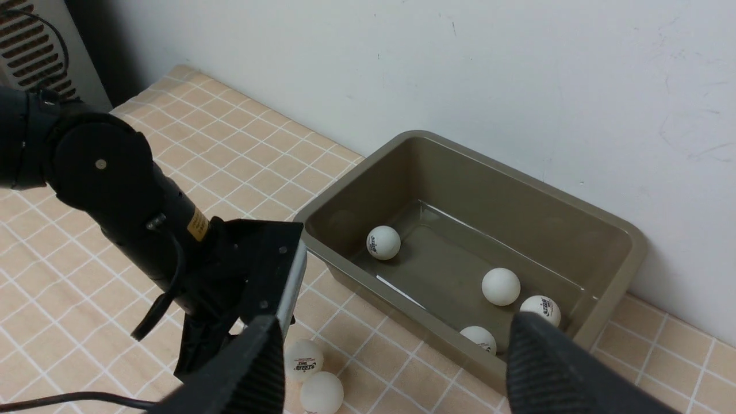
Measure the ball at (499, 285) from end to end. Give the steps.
Physical span ≈ 3.9 cm
Endpoints: (487, 273), (514, 300)
Span in the image = √((514 − 487)² + (300 − 273)²) = 38 px
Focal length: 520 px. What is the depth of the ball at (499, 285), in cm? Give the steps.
Depth = focal length × physical span ÷ span in the image = 520 × 3.9 ÷ 38 = 53.4 cm
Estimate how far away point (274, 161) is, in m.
0.750
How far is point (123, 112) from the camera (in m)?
0.838
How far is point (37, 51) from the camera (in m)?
0.892
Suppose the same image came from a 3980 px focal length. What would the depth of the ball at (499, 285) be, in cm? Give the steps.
Depth = focal length × physical span ÷ span in the image = 3980 × 3.9 ÷ 38 = 408.5 cm
